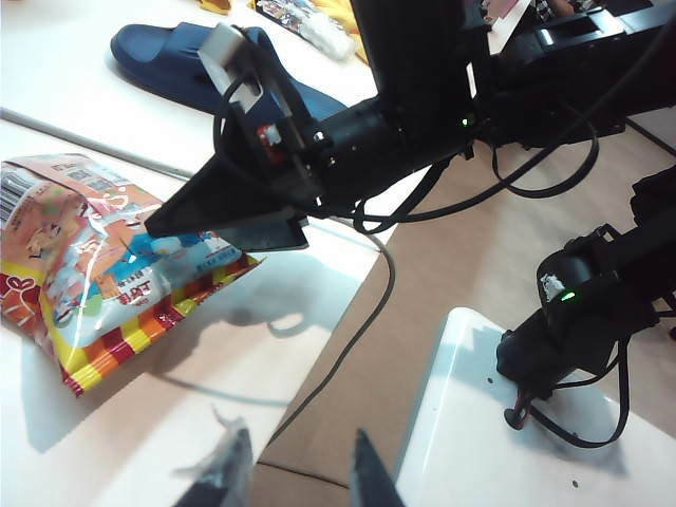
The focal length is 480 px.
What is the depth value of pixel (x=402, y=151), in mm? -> 266 mm
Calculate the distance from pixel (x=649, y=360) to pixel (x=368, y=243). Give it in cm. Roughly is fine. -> 196 cm
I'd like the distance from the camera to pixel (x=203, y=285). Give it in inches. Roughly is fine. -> 12 in
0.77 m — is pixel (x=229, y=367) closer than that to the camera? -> yep
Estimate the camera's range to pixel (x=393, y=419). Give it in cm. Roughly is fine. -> 127 cm
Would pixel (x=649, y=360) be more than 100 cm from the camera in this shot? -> yep
